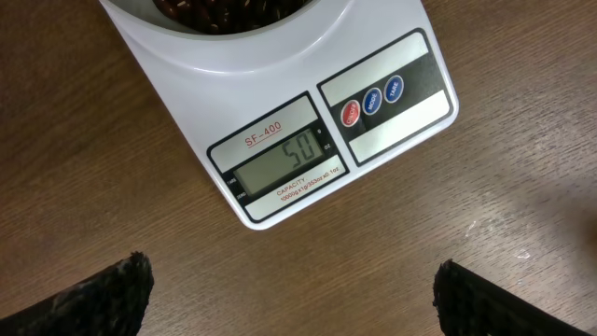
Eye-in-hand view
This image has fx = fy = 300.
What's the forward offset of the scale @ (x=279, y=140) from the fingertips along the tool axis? 9.5 cm
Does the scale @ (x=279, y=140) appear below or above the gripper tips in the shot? Above
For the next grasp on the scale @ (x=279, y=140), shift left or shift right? Left
